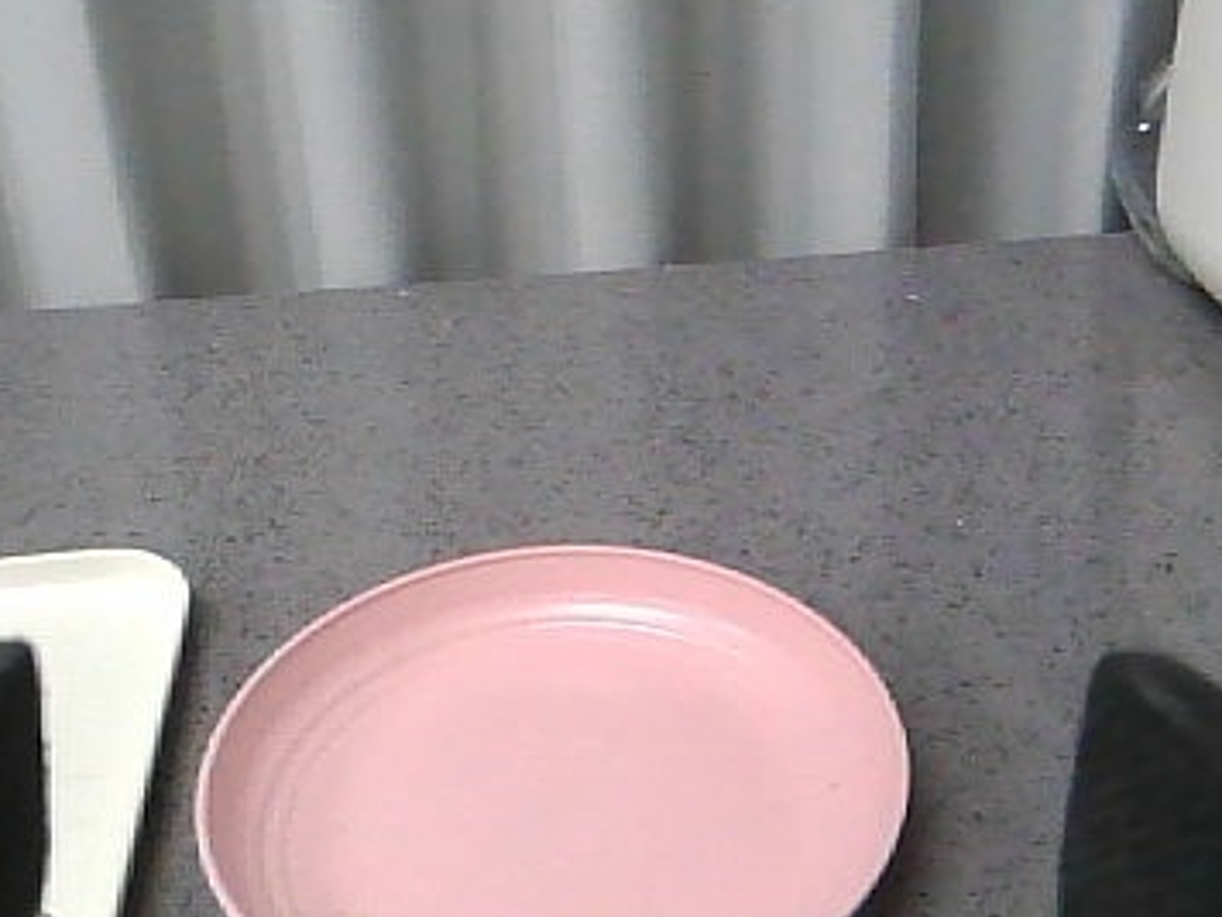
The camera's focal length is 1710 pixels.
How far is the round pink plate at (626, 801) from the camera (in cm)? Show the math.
Real span: about 19.0 cm
Endpoints: (197, 801), (904, 801)
Span in the image = 904 - 197 = 707 px
Depth = focal length * real span / span in the image = 1710 * 19.0 / 707 = 46.0 cm
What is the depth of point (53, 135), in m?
0.790
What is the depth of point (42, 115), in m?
0.786
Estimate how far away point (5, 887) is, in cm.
11.2
